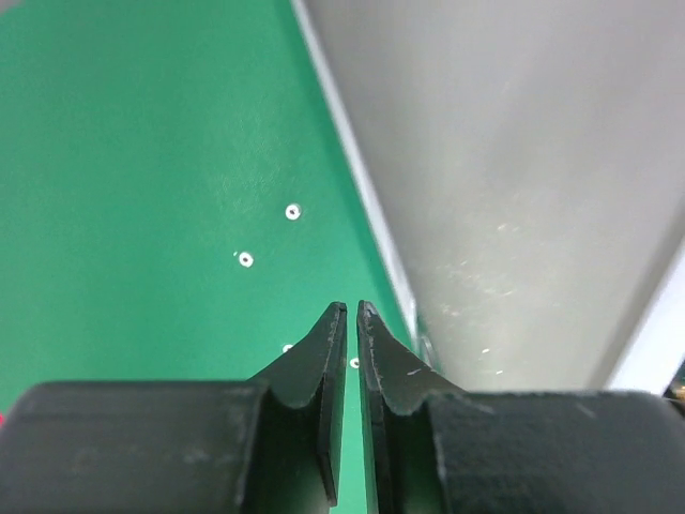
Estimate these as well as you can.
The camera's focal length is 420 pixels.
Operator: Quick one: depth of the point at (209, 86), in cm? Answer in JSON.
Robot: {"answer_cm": 16.7}
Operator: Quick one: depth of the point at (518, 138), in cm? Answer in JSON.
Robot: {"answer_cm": 24.2}
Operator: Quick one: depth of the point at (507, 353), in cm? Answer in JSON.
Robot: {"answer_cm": 29.3}
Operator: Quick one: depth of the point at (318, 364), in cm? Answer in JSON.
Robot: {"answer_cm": 9.0}
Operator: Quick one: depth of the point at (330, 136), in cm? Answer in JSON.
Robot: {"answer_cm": 17.0}
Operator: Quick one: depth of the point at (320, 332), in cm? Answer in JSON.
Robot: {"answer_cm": 11.3}
